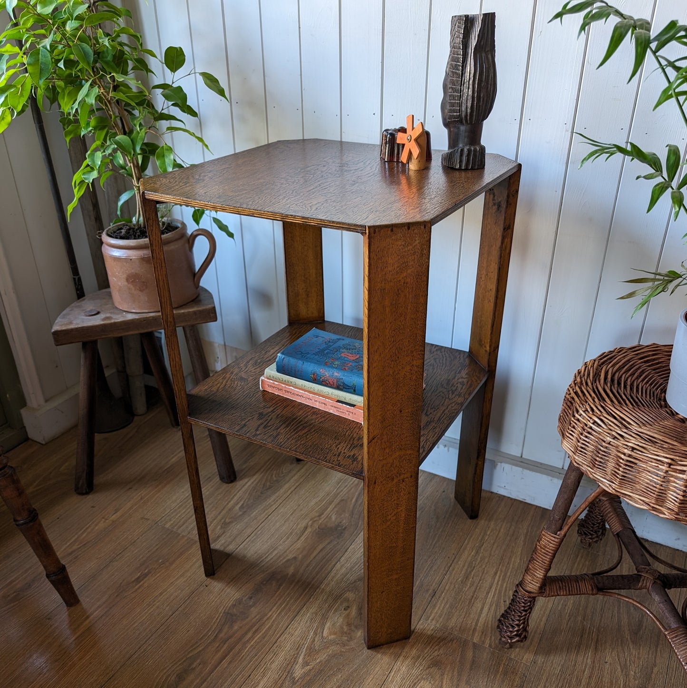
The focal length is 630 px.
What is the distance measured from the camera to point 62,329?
5.07 ft

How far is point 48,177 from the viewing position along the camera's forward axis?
5.75 ft

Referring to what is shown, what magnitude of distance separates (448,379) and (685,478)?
1.85ft

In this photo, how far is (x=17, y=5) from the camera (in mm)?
1470

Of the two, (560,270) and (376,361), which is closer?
(376,361)

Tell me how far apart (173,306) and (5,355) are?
63 centimetres

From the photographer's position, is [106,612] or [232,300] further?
[232,300]

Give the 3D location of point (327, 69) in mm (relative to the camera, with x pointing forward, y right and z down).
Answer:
(1479, -38, -642)

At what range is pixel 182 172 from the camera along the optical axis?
1157 millimetres

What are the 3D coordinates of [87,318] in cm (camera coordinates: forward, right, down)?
(158, -64, -6)

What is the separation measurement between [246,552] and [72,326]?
2.29 feet

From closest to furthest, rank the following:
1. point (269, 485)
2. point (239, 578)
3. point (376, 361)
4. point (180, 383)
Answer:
point (376, 361) < point (180, 383) < point (239, 578) < point (269, 485)

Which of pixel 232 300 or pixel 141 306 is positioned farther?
pixel 232 300

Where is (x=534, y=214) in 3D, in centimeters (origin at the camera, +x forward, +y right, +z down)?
(139, 42, -28)

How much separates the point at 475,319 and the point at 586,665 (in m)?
0.74

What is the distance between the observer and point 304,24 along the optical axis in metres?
1.46

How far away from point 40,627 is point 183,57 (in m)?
1.31

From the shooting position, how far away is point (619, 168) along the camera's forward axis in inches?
49.9

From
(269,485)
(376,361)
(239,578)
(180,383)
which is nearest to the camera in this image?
(376,361)

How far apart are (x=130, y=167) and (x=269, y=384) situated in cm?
62

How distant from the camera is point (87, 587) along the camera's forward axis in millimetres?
1463

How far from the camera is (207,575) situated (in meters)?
1.48

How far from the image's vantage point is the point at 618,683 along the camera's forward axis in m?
1.23
